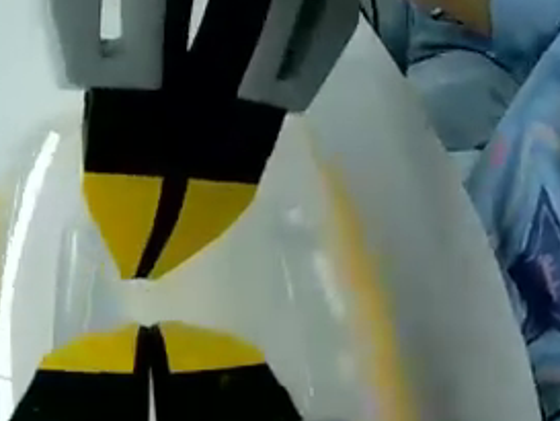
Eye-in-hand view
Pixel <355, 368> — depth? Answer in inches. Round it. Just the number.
8
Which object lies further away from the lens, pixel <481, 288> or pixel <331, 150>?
pixel <331, 150>
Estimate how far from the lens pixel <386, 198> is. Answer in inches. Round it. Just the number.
11
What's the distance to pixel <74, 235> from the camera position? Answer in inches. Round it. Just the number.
9
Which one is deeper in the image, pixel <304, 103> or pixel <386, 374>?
pixel <386, 374>
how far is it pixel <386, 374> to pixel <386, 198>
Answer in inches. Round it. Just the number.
4
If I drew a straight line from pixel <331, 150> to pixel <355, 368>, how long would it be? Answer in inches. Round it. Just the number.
6
